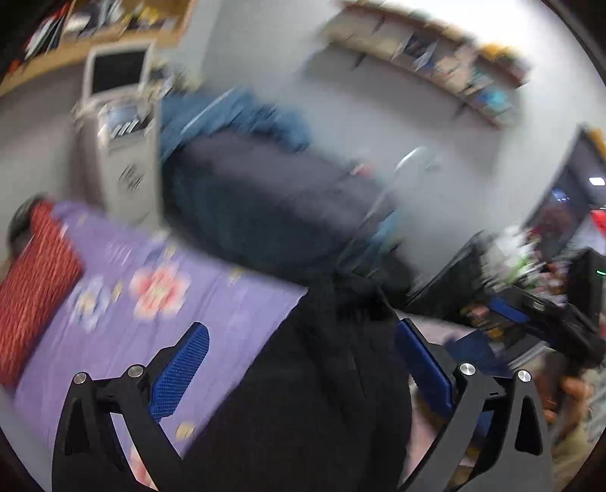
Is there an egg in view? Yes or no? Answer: no
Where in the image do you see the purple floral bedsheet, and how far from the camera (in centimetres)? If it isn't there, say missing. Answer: (212, 303), 55 centimetres
